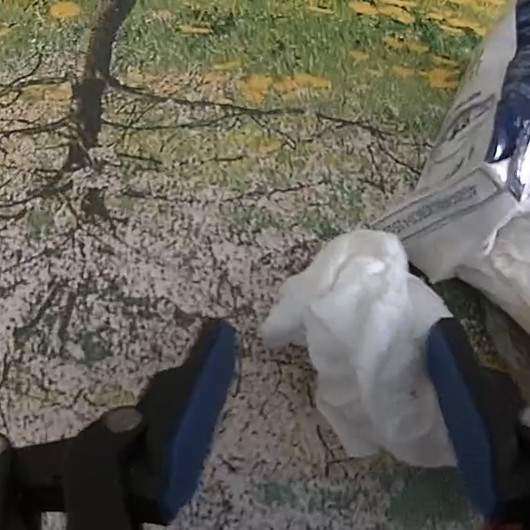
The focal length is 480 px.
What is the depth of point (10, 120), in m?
0.15
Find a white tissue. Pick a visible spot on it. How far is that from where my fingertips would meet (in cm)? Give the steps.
Where the fingertips would meet: pixel (332, 328), depth ≈ 13.1 cm
White tissue: pixel (362, 316), depth ≈ 11.1 cm
Ahead = object depth − fingertip depth = 11.1 − 13.1 = -2.0 cm
Right of the fingertips ≈ 0.7 cm
Down from the fingertips ≈ -0.8 cm
Distance = √(ahead² + right² + down²) = √((-2.0)² + 0.7² + (-0.8)²) = 2.3 cm
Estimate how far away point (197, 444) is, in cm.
8.2
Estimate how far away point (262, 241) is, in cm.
14.9
